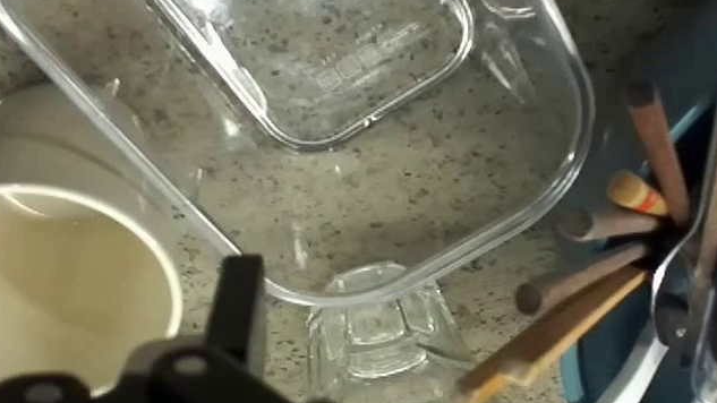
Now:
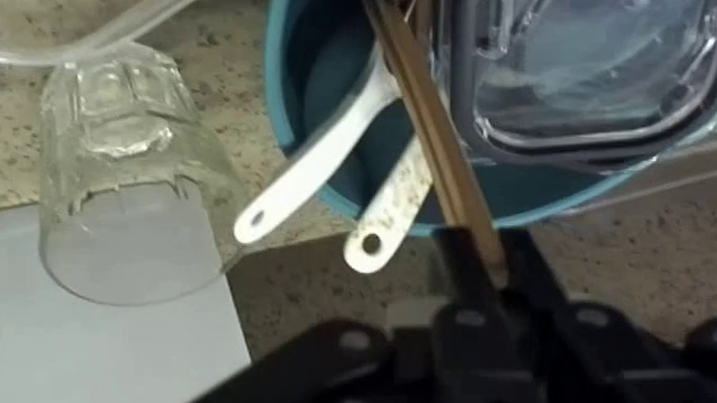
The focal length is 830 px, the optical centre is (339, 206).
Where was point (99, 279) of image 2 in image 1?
out of view
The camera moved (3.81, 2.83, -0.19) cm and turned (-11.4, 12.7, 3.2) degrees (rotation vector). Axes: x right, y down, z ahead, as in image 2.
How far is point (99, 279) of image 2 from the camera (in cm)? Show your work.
Same point in image 1: out of view, so can't triangulate
Depth by eye ≈ 37.4 cm
